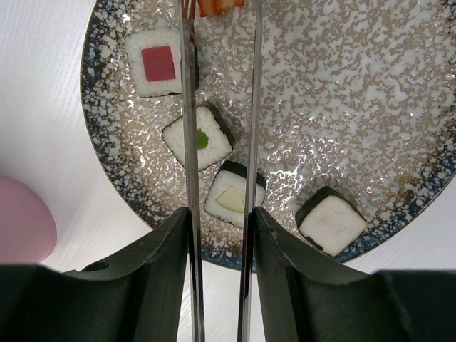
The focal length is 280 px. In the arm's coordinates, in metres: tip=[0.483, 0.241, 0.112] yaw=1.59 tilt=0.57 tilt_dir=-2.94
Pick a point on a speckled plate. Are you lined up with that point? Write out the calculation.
Speckled plate: at (358, 117)
Where the gripper would land: (231, 175)
Offset right in the image ~ 0.090 m
Offset up in the image ~ 0.042 m
Image right, in the arm's axes = (cos(yaw), sin(yaw)) = (cos(1.59), sin(1.59)) = (-0.019, 1.000)
Image up, in the arm's axes = (-sin(yaw), cos(yaw)) = (-1.000, -0.019)
Move = offset right * image right + offset up * image up = 0.090 * (-0.019, 1.000) + 0.042 * (-1.000, -0.019) = (-0.044, 0.089) m
Goal = tip + move = (0.483, 0.241) + (-0.044, 0.089) = (0.439, 0.330) m
Length of the move = sqrt((-0.044)**2 + 0.089**2) = 0.099 m
Lined up (within 0.02 m)? 0.099 >= 0.02, so no
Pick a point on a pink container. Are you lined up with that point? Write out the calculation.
Pink container: at (27, 224)
Where the gripper would land: (231, 175)
Offset right in the image ~ -0.187 m
Offset up in the image ~ -0.059 m
Image right, in the arm's axes = (cos(yaw), sin(yaw)) = (cos(1.59), sin(1.59)) = (-0.019, 1.000)
Image up, in the arm's axes = (-sin(yaw), cos(yaw)) = (-1.000, -0.019)
Move = offset right * image right + offset up * image up = -0.187 * (-0.019, 1.000) + (-0.059) * (-1.000, -0.019) = (0.063, -0.186) m
Goal = tip + move = (0.483, 0.241) + (0.063, -0.186) = (0.546, 0.055) m
Length of the move = sqrt(0.063**2 + (-0.186)**2) = 0.196 m
Lined up (within 0.02 m)? 0.196 >= 0.02, so no
